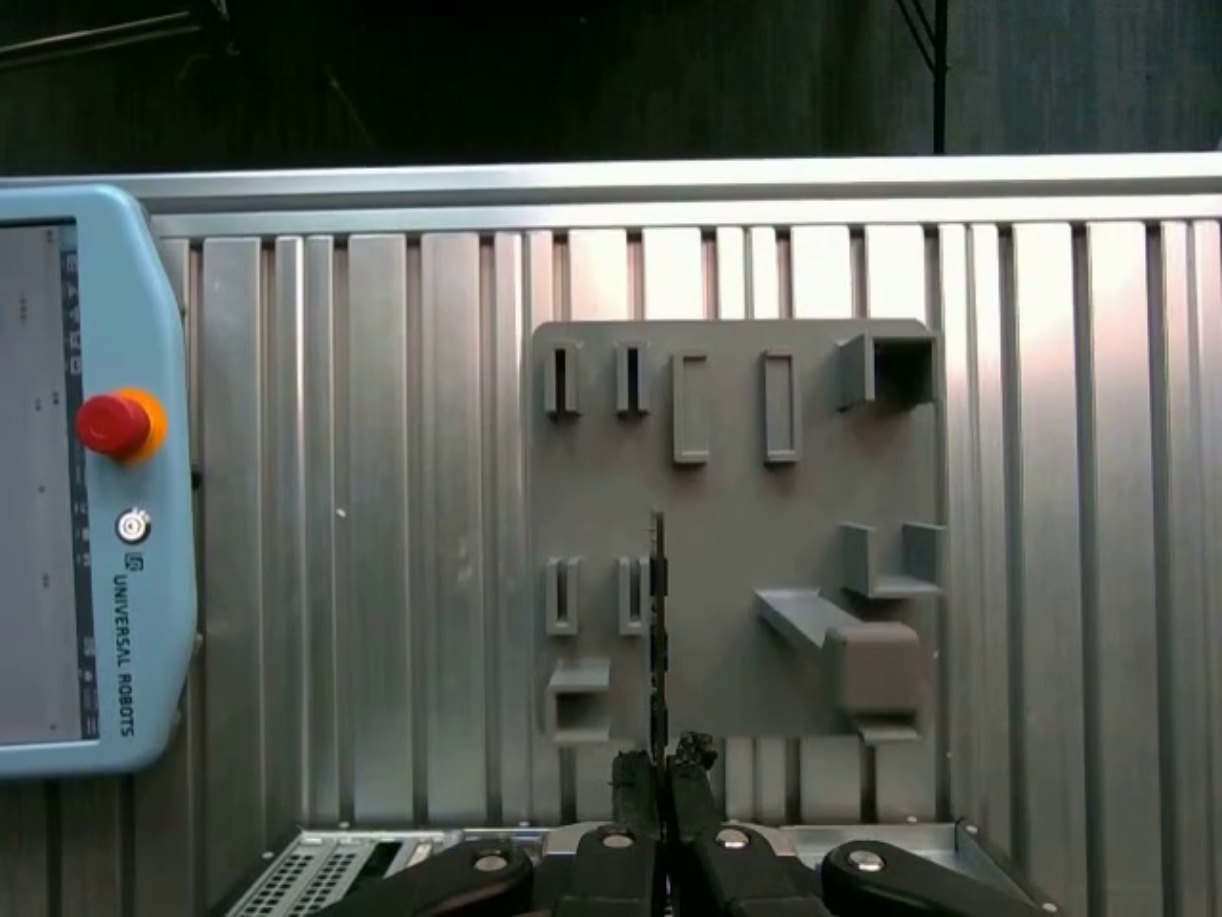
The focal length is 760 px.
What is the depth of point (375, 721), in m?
0.399
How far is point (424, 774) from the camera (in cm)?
40.0
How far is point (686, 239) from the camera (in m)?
0.402
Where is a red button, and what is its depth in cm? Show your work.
Location: (111, 421)
Endpoints: (103, 454), (122, 396)
Span in the image = sqrt((122 - 103)**2 + (454 - 396)**2) = 61 px
Actual span ~ 2.9 cm
Distance = focal length * actual span / span in the image = 760 * 2.9 / 61 = 36.1 cm
